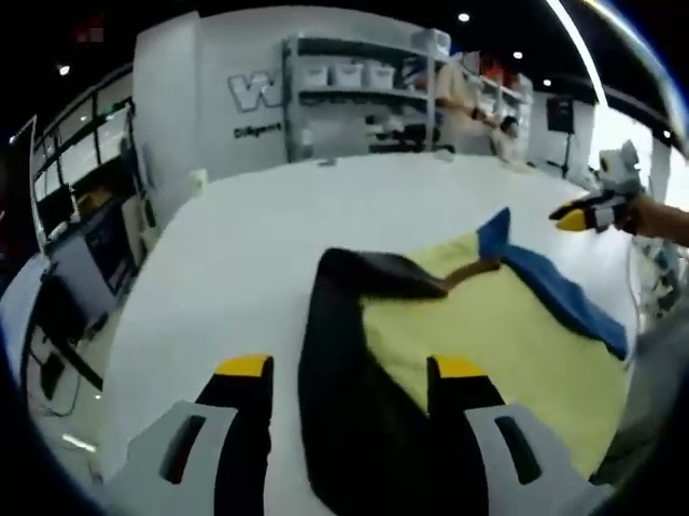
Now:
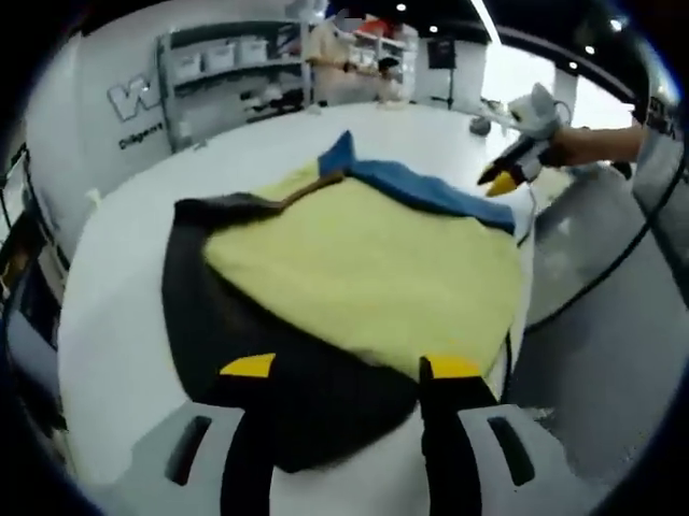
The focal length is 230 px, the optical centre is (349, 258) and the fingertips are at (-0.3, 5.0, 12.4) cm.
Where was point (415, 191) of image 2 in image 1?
[559, 297]
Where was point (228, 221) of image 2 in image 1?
[386, 290]
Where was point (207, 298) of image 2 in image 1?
[366, 386]
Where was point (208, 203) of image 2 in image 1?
[371, 264]
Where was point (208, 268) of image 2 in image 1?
[367, 352]
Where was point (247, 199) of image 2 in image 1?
[410, 268]
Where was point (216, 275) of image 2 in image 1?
[373, 364]
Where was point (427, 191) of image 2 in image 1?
[567, 298]
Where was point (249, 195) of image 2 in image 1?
[411, 262]
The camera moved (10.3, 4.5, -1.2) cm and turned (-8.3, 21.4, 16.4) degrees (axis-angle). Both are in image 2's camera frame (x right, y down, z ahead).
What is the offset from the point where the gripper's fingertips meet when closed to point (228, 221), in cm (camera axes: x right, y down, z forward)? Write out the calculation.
In image 1: (386, 290)
Lens distortion: too large to triangulate
Depth by eye ≈ 25.8 cm
Right of the camera ≈ -15.2 cm
Down from the camera ≈ -4.6 cm
From the fingertips = (right, down, depth) - fingertips = (-15.2, -4.6, 25.8) - (-0.3, 5.0, 12.4) = (-14.9, -9.6, 13.4) cm
Is that point where the fingertips would close? no
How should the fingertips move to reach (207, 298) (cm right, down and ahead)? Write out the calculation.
In image 1: (366, 386)
Lens distortion: too large to triangulate
Depth by eye ≈ 17.1 cm
Right of the camera ≈ -12.4 cm
Down from the camera ≈ 3.5 cm
From the fingertips = (right, down, depth) - fingertips = (-12.4, 3.5, 17.1) - (-0.3, 5.0, 12.4) = (-12.1, -1.5, 4.7) cm
Is that point where the fingertips would close? no
